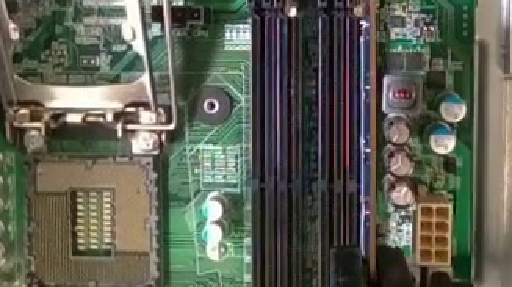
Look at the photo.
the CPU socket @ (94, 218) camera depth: 19.2 centimeters
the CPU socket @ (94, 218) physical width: 3.9 centimeters
